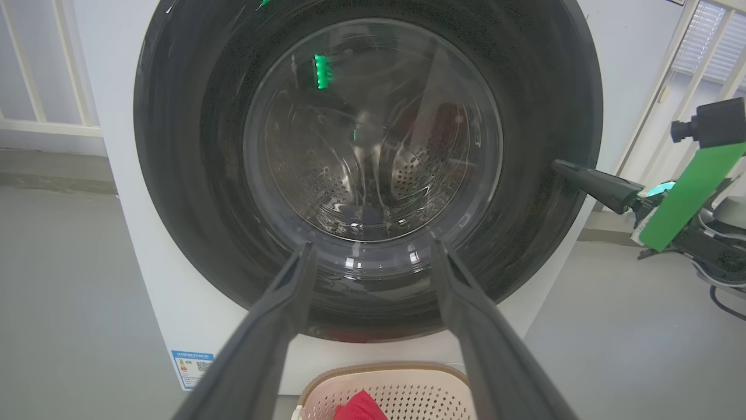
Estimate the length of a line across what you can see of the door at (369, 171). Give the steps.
Real size ≈ 44.2 cm
Endpoints: (142, 171), (553, 171)
Apparent size = 553 - 142 = 411 px
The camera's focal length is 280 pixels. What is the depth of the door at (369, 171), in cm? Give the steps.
Depth = focal length × real size / apparent size = 280 × 44.2 / 411 = 30.1 cm
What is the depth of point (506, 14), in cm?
24.3
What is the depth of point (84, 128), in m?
1.116
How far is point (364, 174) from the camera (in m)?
0.379
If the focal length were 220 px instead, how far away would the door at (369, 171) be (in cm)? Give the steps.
Depth = focal length × real size / apparent size = 220 × 44.2 / 411 = 23.7 cm
